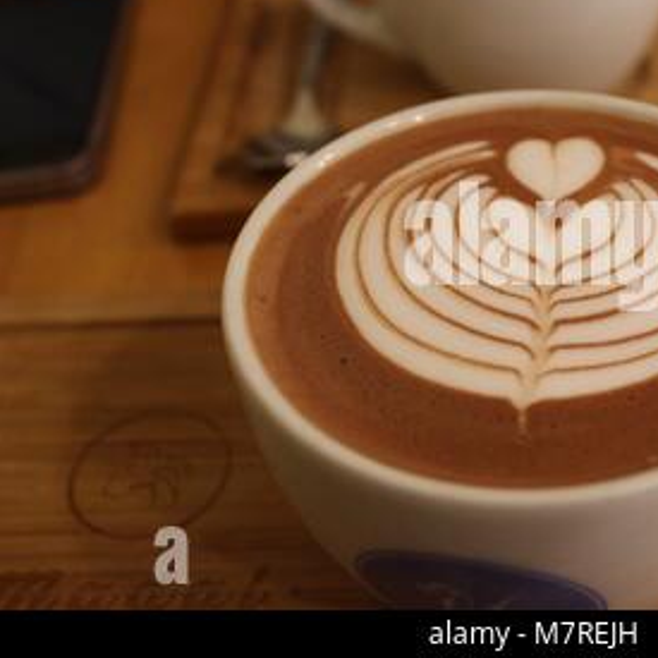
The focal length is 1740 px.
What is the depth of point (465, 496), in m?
0.263
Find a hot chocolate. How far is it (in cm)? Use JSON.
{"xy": [529, 295], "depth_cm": 29.6}
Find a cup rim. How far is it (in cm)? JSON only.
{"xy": [529, 496], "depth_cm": 26.3}
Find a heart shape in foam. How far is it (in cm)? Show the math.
Location: (556, 166)
Endpoints: (508, 168), (604, 163)
Apparent size = √((604 − 508)² + (168 − 163)²) = 96 px
Physical size ≈ 1.8 cm
Depth = focal length × physical size ÷ apparent size = 1740 × 1.8 ÷ 96 = 32.6 cm
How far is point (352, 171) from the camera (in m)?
0.325
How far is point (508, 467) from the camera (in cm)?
27.1
